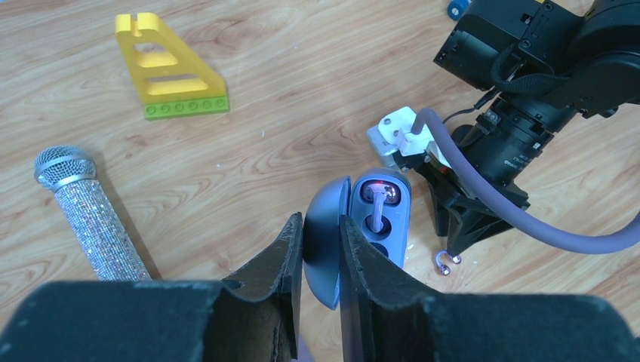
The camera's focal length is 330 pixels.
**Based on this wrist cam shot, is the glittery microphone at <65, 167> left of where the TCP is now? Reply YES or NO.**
YES

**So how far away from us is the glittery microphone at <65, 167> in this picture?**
Around 32.1 cm.

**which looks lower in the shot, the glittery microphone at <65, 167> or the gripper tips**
The gripper tips.

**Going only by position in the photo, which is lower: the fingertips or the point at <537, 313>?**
The point at <537, 313>.

